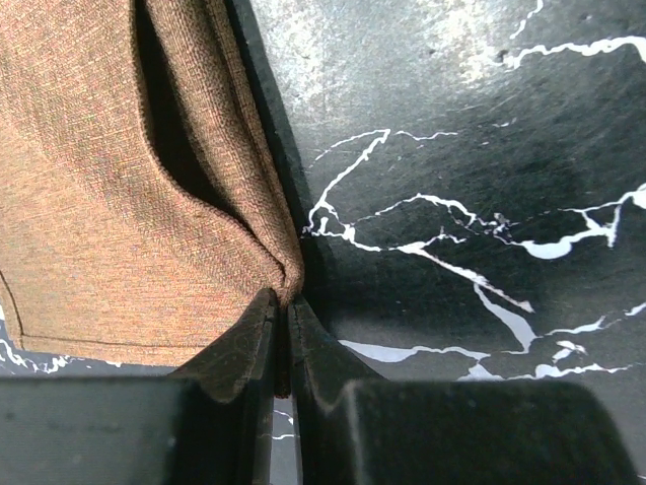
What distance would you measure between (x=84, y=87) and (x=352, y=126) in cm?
10.1

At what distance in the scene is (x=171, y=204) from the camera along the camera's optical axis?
6.02 inches

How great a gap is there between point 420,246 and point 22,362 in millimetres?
315

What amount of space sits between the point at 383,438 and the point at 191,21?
0.387 feet

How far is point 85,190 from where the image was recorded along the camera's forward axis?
0.561ft

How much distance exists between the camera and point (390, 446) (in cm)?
3.1

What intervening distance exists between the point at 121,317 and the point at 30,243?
0.225 feet

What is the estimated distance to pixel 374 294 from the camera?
135mm

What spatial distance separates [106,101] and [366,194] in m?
0.098

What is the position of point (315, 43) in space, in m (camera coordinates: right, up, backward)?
(-0.002, 0.051, -0.112)

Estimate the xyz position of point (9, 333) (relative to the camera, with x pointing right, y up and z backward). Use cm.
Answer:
(-21.6, -6.2, -28.3)

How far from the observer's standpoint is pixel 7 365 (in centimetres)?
31.9

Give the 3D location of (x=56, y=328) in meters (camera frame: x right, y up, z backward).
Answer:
(-0.158, -0.051, -0.246)

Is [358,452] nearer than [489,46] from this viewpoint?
Yes

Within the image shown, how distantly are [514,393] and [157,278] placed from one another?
16.7 centimetres

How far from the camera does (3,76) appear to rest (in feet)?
0.547

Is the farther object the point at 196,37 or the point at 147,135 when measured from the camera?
the point at 147,135

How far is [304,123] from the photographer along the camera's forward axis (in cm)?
12.3

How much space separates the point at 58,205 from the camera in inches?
7.61

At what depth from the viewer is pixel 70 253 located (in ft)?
0.670

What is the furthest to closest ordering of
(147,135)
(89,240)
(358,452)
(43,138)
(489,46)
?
(89,240), (43,138), (147,135), (489,46), (358,452)

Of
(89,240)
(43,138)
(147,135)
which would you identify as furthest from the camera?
(89,240)
